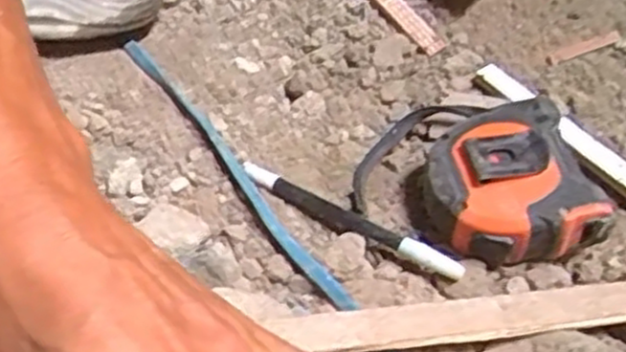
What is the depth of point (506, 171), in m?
0.396
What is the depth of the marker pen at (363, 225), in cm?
43.7
